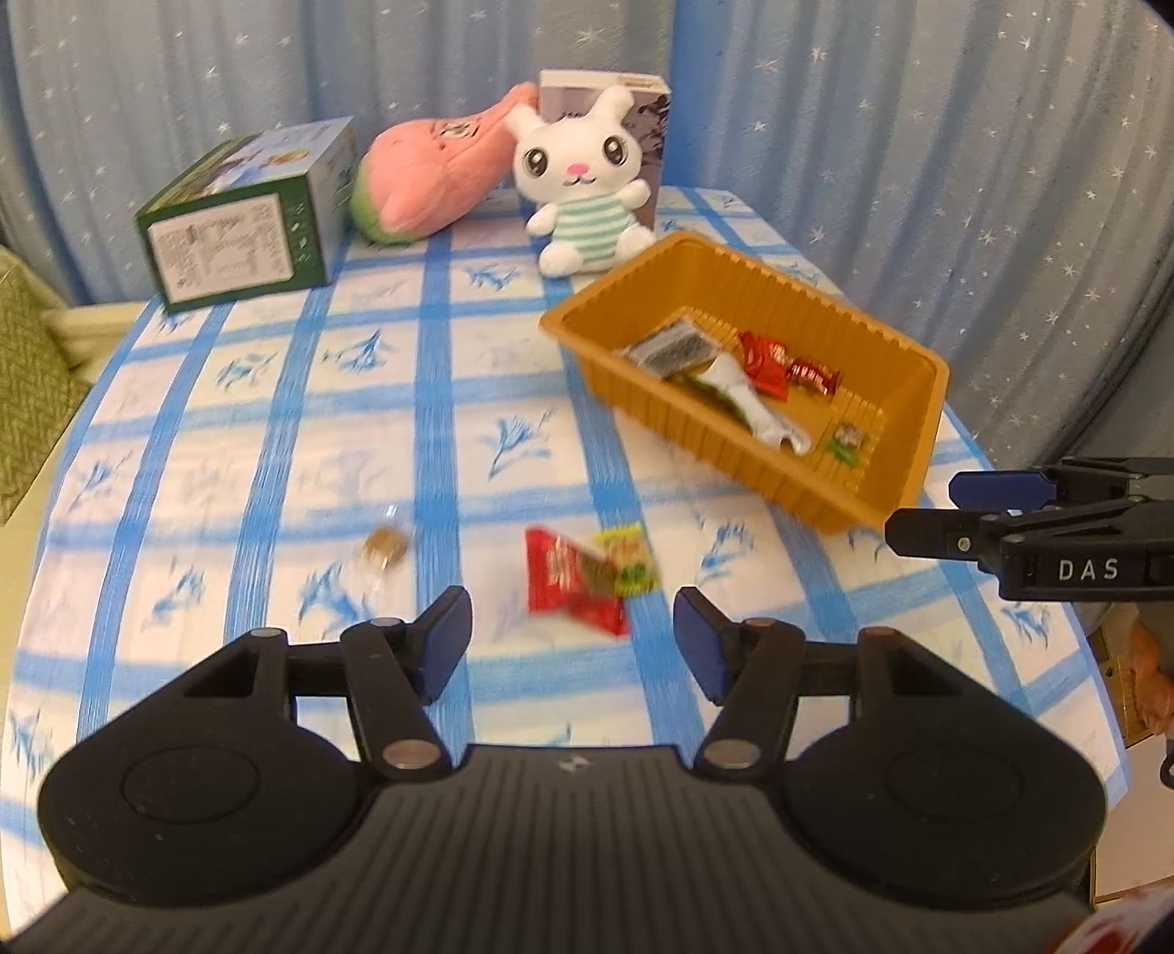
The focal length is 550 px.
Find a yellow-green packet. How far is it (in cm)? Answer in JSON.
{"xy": [626, 561], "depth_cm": 30.8}
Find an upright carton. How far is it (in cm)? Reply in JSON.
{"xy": [651, 117], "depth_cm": 48.2}
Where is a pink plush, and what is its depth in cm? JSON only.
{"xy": [434, 168], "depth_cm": 49.4}
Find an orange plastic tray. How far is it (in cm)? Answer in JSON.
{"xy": [909, 471], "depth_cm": 30.0}
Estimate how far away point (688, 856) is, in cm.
4.4
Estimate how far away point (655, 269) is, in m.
0.440
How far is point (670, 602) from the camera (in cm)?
30.7
